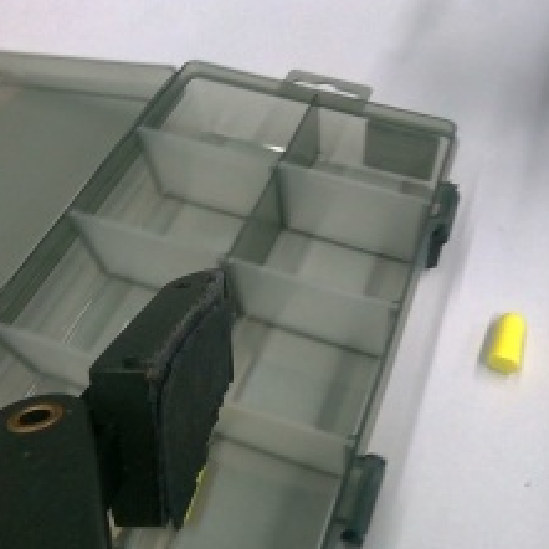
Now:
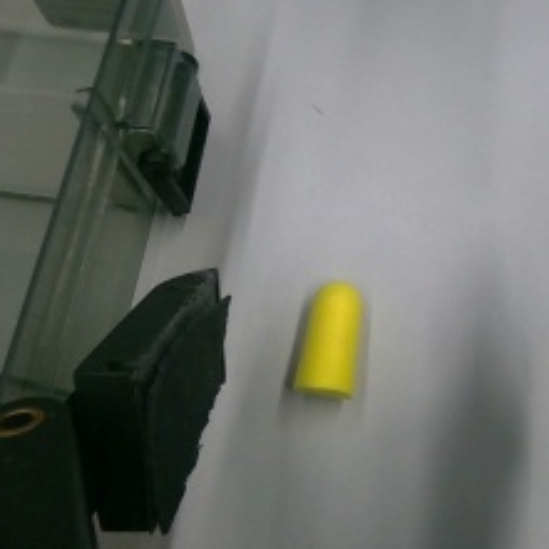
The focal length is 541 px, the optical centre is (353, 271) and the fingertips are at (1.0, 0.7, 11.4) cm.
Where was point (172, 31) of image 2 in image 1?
[451, 179]
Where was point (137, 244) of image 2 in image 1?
[412, 279]
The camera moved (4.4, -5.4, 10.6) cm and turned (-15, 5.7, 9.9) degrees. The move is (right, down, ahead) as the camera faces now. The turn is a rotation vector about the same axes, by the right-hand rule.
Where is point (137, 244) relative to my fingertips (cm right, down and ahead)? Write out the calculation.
Same point in image 1: (412, 279)
Lens distortion: small
Without the rotation = (412, 279) rotated by (15, -5.7, -9.9) degrees = (347, 130)
Parallax in x = 347 − 137 = 210 px
Pixels from centre = 347 − 353 = -6 px
Depth = (focal length × move right − pixels from centre × move ahead) / parallax = (541 × 4.4 − (-6) × 10.6) / 210 = (2380.4 − (-63.6)) / 210 = 2444 / 210 = 11.6 cm
Right of the camera = (x − centre x) × depth / focal length = (137 − 353) × 11.6 / 541 = -4.6 cm
Down from the camera = (y − centre y) × depth / focal length = (244 − 271) × 11.6 / 541 = -0.6 cm
Offset = (right, down, depth) − fingertips = (-4.6, -0.6, 11.6) − (1.0, 0.7, 11.4) = (-5.6, -1.3, 0.2) cm
Would the fingertips close on that exact spot? no
